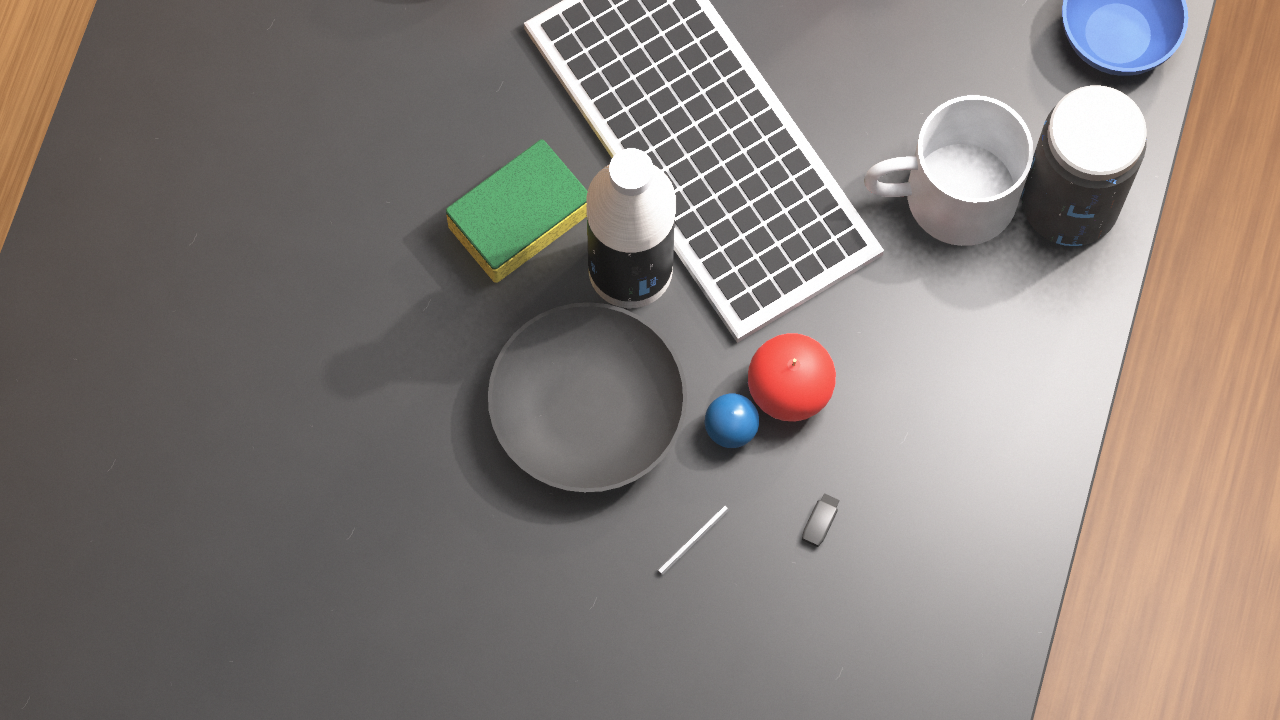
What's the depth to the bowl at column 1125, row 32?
2.34 metres.
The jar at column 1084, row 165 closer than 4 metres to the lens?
Yes.
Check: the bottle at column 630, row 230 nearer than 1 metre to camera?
No.
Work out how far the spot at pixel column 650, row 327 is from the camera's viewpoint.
2.23 metres.
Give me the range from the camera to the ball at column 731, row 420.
2.20 metres.
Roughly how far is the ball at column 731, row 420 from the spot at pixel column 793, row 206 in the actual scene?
0.18 metres.
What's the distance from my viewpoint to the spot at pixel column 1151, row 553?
3.06 metres.
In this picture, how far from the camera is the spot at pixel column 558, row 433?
2.23 metres.
